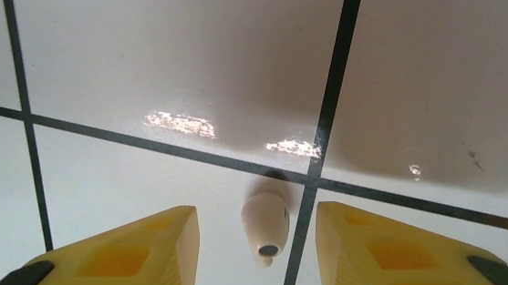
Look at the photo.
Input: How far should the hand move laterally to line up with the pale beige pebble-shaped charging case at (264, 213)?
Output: 0.3 cm right.
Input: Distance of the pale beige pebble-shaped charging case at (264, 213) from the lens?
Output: 10.9 cm.
